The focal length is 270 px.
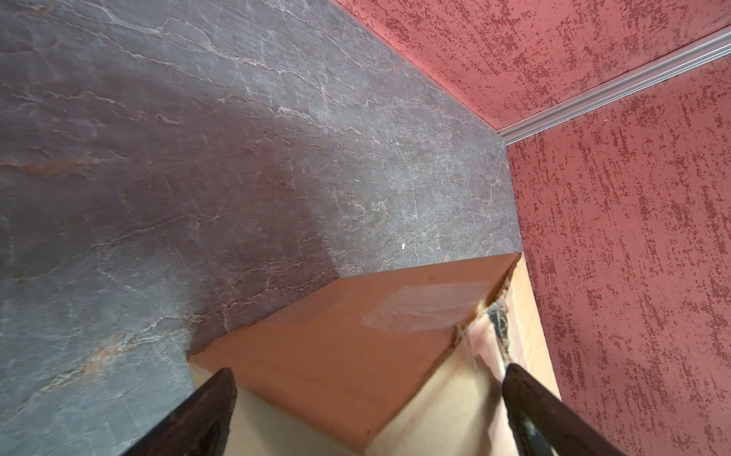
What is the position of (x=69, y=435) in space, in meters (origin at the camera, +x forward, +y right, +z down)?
(0.136, -0.146, 0.096)

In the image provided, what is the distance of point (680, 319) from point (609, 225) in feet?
0.63

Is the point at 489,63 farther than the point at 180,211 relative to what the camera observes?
Yes

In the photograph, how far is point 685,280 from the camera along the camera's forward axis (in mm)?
492

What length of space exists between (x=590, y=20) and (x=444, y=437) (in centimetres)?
59.6

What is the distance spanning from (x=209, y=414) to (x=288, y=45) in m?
0.30

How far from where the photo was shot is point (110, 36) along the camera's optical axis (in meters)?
0.18

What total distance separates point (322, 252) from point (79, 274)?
0.16 meters

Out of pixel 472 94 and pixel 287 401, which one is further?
pixel 472 94

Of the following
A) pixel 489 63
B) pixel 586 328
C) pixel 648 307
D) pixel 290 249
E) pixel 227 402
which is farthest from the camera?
pixel 586 328

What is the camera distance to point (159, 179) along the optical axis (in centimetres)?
18.0

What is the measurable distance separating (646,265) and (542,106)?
0.38 meters

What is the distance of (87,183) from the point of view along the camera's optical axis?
0.514 ft

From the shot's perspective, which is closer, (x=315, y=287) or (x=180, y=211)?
(x=180, y=211)

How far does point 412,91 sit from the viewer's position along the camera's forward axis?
0.42 m

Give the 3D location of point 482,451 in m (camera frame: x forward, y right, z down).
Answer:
(0.088, 0.038, 0.068)

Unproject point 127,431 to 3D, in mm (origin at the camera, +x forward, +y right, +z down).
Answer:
(149, -130, 104)

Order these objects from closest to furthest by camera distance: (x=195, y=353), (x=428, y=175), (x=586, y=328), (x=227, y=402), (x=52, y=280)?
(x=227, y=402)
(x=52, y=280)
(x=195, y=353)
(x=428, y=175)
(x=586, y=328)

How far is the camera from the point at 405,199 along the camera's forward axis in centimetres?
36.0

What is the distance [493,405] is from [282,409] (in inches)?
2.92

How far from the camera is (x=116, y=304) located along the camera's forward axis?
6.12 inches

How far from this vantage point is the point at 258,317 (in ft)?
0.68

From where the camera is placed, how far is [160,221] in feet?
0.58
